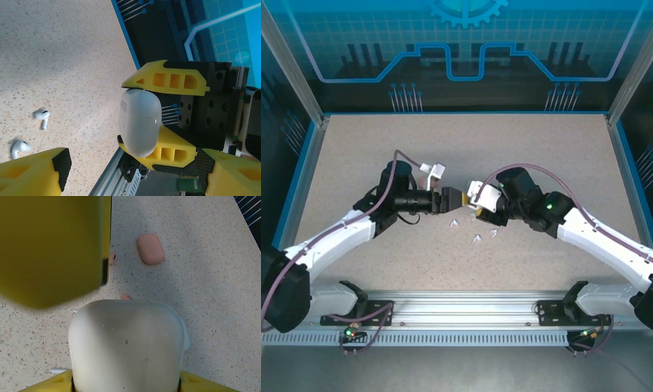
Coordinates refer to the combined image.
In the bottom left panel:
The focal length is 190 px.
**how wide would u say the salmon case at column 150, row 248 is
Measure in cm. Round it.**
4 cm

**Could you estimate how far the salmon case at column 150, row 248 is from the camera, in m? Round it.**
0.34 m

